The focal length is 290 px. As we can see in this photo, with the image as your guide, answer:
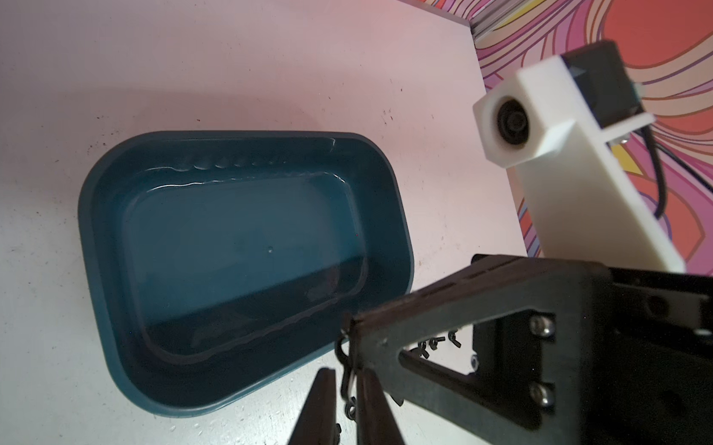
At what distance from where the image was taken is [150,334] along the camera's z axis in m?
0.202

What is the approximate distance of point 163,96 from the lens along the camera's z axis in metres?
0.233

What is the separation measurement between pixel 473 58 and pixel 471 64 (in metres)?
0.020

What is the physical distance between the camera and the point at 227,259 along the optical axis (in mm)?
241

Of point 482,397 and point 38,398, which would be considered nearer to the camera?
point 482,397

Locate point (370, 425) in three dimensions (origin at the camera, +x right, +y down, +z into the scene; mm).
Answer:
(3, 46, 69)

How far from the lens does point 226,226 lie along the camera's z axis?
0.245 meters

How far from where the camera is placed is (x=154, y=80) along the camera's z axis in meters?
0.231

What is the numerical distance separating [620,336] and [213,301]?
0.244 m

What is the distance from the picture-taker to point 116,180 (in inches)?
6.96

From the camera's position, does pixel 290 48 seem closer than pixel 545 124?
No

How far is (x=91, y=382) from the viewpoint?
181 mm

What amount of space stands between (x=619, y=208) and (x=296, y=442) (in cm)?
12.9

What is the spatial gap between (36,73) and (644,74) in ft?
2.513

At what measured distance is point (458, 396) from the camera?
0.103 metres

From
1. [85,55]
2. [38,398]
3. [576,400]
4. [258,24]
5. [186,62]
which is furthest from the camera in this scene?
[258,24]

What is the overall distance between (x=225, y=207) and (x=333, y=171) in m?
0.120

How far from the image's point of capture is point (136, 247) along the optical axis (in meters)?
0.205

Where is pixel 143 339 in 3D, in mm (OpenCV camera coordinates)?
(-154, 79, 199)

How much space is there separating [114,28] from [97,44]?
1.9 cm

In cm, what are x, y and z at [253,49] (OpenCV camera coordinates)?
(-10.7, -16.7, 29.1)

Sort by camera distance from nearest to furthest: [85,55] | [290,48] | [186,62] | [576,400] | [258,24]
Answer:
1. [576,400]
2. [85,55]
3. [186,62]
4. [258,24]
5. [290,48]

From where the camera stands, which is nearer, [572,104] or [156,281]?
[572,104]
